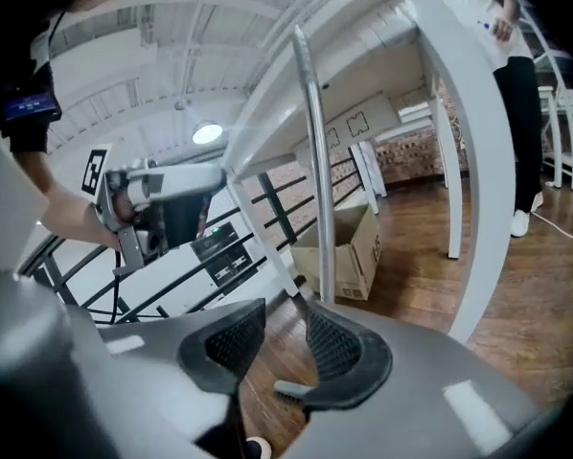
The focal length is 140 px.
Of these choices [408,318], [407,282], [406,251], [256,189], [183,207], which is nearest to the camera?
[183,207]

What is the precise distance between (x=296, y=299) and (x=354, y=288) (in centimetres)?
30.8

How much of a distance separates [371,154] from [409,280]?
1.34 m

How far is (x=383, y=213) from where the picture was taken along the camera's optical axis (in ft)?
3.59

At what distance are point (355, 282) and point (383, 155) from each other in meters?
1.68

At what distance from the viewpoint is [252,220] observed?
24.59 inches

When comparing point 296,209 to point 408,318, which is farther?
point 296,209

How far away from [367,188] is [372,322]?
1.29 metres

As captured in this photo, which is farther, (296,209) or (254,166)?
(296,209)

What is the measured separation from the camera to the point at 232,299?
76.1cm

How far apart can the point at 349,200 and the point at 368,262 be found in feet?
3.39

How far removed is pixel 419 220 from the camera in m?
0.77

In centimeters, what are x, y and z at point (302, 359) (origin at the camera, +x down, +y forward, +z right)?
(44.4, 38.9, 5.4)

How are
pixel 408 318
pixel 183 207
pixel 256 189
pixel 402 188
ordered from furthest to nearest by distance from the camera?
pixel 402 188 > pixel 256 189 > pixel 408 318 > pixel 183 207

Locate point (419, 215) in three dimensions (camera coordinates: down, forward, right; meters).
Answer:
(-0.108, 0.815, 0.944)

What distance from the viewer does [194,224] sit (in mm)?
169

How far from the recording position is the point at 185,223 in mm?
162

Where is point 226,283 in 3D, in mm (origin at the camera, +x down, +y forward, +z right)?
(288, 718, -323)

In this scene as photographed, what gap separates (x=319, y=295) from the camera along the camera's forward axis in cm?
64.0

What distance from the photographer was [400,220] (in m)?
0.88

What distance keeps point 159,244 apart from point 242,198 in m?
0.47

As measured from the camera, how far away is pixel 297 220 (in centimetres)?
103.7
